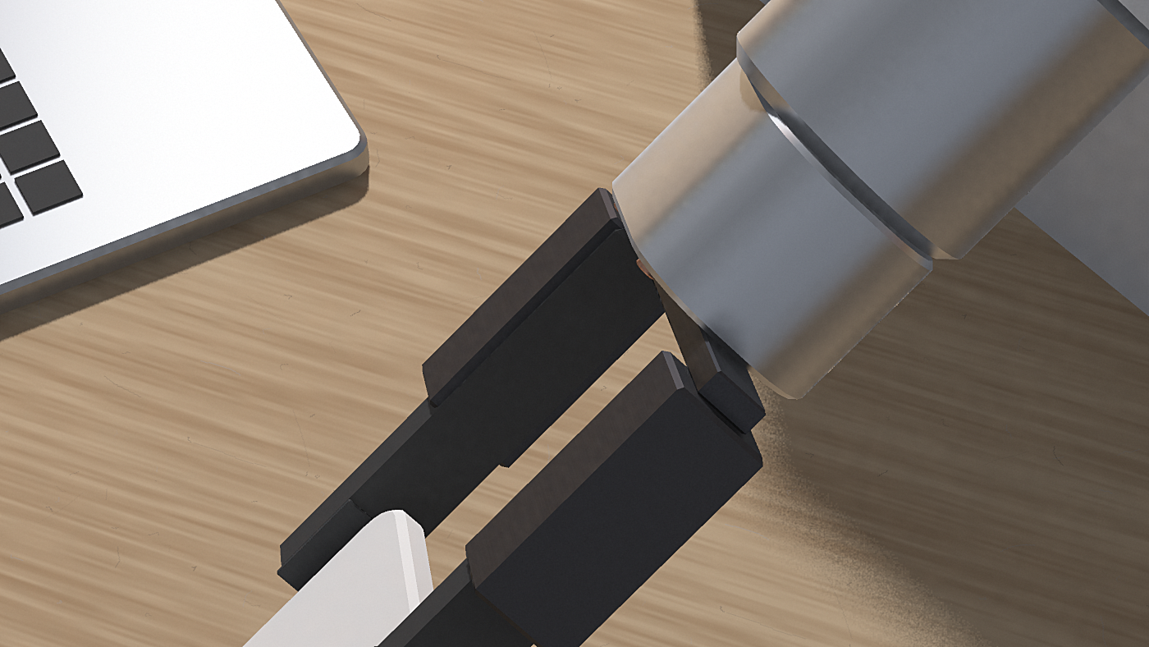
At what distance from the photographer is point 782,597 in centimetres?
118.4

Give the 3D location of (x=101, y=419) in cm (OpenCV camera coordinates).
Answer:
(-13.6, 2.8, 124.2)

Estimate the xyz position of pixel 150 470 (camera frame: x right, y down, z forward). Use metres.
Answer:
(-0.121, 0.042, 1.228)

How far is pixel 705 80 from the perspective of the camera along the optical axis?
1319mm

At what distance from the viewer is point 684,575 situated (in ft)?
3.908

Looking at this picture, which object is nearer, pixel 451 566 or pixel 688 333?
pixel 688 333

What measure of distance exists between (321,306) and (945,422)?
0.187 m

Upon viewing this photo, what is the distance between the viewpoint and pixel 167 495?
1.222 metres

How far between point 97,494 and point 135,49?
0.167 metres

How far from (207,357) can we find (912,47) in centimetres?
50.0

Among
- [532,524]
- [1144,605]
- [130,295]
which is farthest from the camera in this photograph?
[130,295]

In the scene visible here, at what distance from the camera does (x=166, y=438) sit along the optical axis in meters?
1.236

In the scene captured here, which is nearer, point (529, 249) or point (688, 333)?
point (688, 333)

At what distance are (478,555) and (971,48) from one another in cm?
12.9

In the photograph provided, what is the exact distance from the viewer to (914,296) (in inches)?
49.40

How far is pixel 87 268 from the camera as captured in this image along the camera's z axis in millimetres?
1272

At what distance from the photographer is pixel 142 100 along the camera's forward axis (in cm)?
131.0

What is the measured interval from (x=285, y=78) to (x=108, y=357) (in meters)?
0.112

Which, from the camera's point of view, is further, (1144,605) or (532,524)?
(1144,605)

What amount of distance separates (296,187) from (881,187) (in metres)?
0.515

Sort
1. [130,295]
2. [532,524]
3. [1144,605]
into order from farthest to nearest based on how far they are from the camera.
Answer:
1. [130,295]
2. [1144,605]
3. [532,524]

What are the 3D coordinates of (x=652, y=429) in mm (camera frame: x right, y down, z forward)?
(14, 19, 774)

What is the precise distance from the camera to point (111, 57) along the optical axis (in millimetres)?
1324
